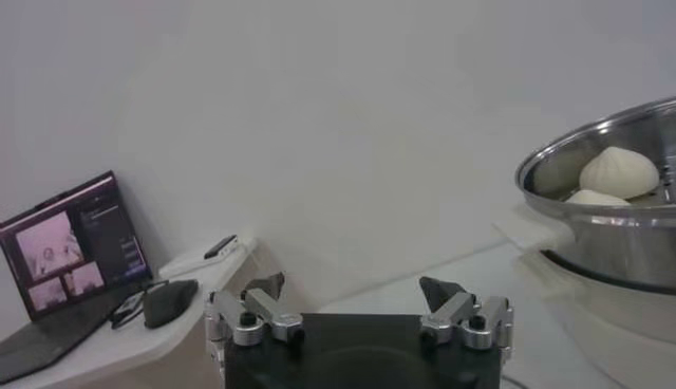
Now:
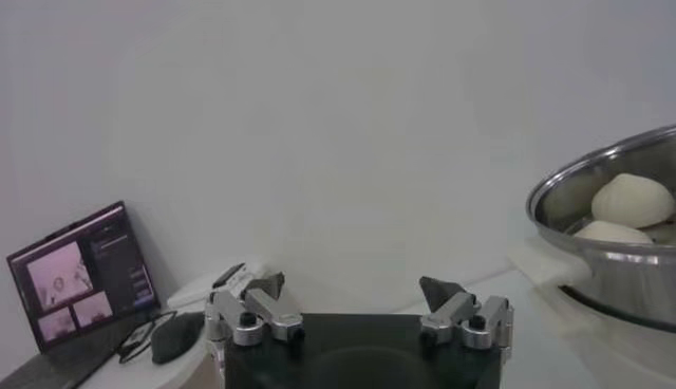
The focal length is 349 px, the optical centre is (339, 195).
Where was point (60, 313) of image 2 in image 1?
[51, 283]
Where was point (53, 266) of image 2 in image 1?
[42, 237]
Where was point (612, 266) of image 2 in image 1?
[595, 231]
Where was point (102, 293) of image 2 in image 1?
[93, 263]
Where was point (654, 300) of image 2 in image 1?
[633, 262]
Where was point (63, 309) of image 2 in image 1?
[54, 279]
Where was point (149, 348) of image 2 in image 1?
[141, 314]
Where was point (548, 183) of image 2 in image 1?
[539, 155]
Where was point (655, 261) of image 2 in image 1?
[636, 223]
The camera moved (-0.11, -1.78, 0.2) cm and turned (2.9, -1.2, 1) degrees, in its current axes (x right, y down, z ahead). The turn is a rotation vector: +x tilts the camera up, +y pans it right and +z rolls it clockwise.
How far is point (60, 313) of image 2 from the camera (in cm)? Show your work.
Same point in image 1: (51, 283)
Lens distortion: small
Without the rotation = (51, 283) rotated by (-2.9, 1.2, -1) degrees = (61, 305)
Parallax in y = 305 - 313 = -8 px, too small to triangulate
Estimated depth ≈ 80.3 cm
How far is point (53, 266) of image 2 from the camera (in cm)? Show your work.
Same point in image 1: (42, 237)
Lens distortion: small
Without the rotation = (42, 237) rotated by (-2.9, 1.2, -1) degrees = (53, 259)
Parallax in y = 259 - 266 = -7 px, too small to triangulate
Estimated depth ≈ 79.8 cm
